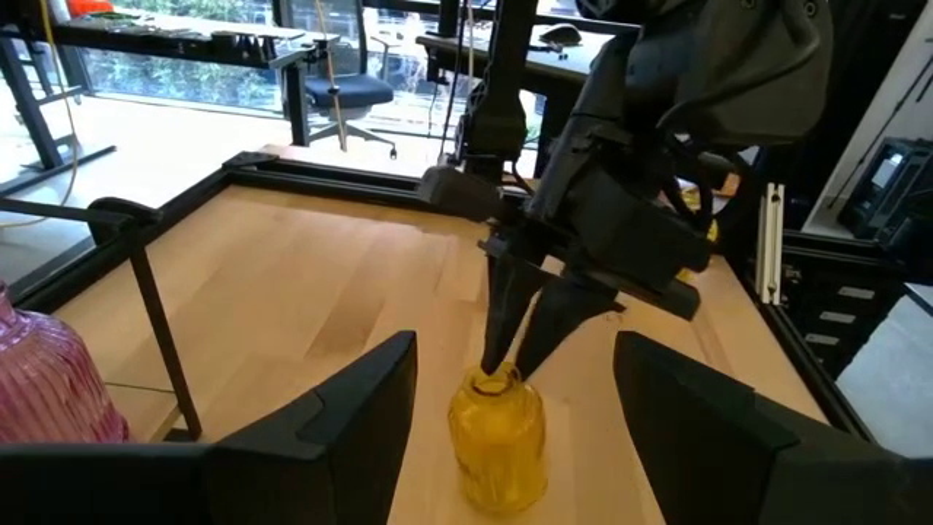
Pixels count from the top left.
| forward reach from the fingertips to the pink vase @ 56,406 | 93 millimeters |
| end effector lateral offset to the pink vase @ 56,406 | 212 millimeters left |
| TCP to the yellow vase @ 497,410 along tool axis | 132 millimeters |
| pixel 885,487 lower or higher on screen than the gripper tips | Lower |
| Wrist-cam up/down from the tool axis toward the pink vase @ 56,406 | Down |
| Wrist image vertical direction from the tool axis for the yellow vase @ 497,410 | Down |
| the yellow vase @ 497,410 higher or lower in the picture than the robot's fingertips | Lower |
